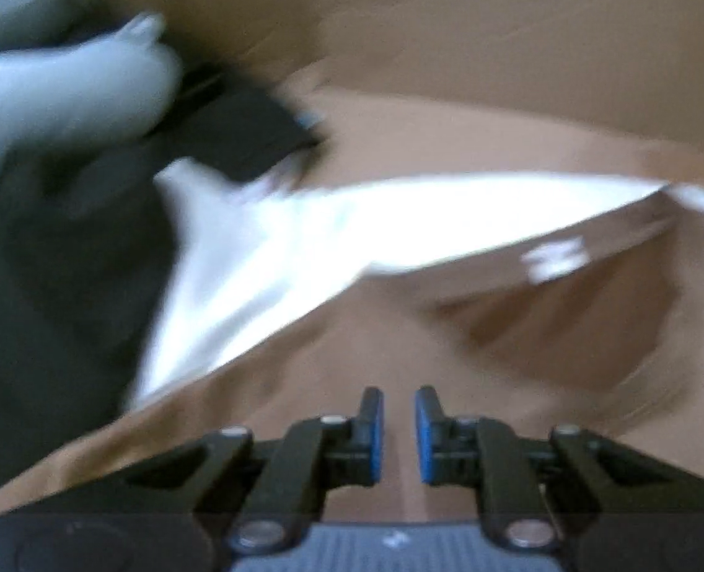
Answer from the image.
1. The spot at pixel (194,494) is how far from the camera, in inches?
2.7
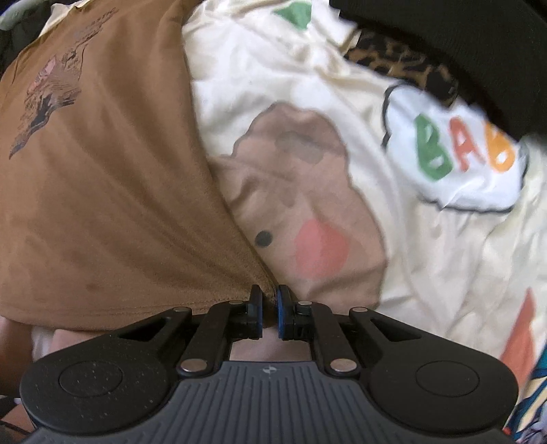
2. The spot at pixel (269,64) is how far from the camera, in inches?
7.3
